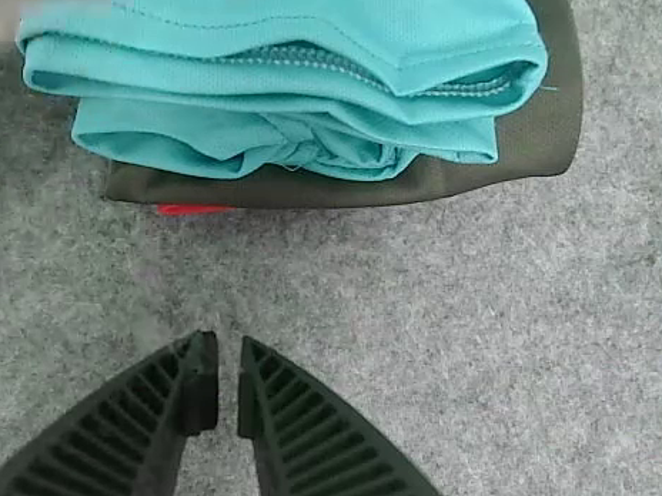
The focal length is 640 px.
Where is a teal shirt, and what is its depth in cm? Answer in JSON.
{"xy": [344, 40], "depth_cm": 17.7}
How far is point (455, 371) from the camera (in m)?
0.25
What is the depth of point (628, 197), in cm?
27.1
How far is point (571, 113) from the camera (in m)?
0.20
